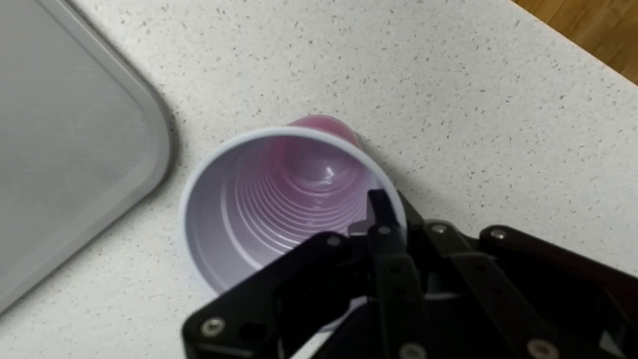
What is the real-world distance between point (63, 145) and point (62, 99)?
3.5 centimetres

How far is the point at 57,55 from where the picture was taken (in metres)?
0.247

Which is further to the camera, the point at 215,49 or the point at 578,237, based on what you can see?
the point at 578,237

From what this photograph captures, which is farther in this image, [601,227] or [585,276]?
[601,227]

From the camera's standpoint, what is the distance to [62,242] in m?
0.301

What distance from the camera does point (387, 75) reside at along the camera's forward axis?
25.5 centimetres

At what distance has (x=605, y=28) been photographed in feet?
3.467

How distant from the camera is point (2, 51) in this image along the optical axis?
24.5 centimetres

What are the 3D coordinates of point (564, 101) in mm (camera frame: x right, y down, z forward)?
(174, -53, 262)

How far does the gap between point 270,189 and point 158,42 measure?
127mm

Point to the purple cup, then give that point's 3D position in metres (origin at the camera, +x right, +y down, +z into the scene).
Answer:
(299,199), at (-0.015, 0.016, 0.240)

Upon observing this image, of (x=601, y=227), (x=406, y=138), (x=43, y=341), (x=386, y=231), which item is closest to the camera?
(x=386, y=231)

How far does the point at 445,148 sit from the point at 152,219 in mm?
241

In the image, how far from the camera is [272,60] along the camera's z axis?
0.821 ft

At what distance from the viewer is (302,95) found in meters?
0.260

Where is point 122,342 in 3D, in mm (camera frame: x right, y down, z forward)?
(-195, 164, 356)

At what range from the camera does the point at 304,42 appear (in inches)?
9.68

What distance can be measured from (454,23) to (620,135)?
15.6 centimetres

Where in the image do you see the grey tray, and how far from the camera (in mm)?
(75, 124), 266 mm
